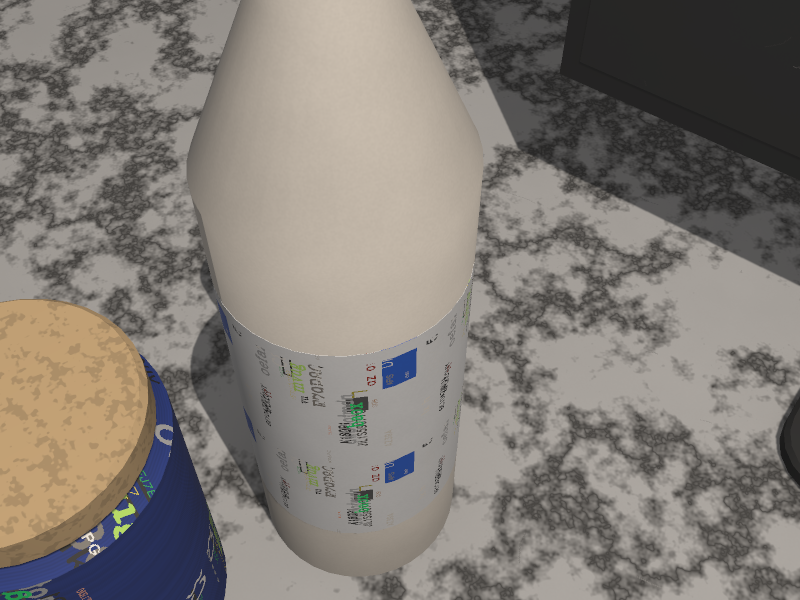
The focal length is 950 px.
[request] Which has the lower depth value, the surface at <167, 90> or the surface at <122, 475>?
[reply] the surface at <122, 475>
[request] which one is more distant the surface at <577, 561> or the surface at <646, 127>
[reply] the surface at <646, 127>
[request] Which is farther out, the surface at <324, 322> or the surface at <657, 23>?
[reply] the surface at <657, 23>
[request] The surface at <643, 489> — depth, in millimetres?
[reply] ~390 mm
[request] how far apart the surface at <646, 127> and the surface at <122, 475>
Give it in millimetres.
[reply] ~373 mm
